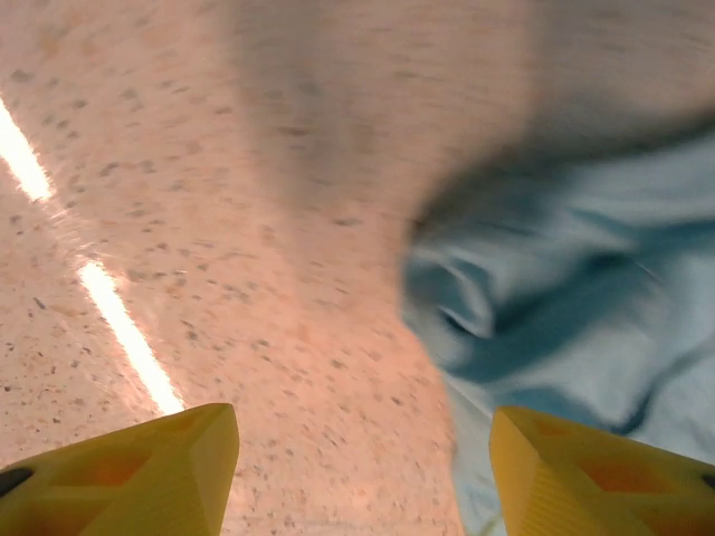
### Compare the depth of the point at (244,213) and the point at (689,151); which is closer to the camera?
The point at (244,213) is the nearer one.

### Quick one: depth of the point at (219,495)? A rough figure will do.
Depth: 3 inches.

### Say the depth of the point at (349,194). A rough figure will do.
It's roughly 5 inches from the lens.

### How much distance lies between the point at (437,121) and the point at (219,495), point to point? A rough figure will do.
I get 4 inches.

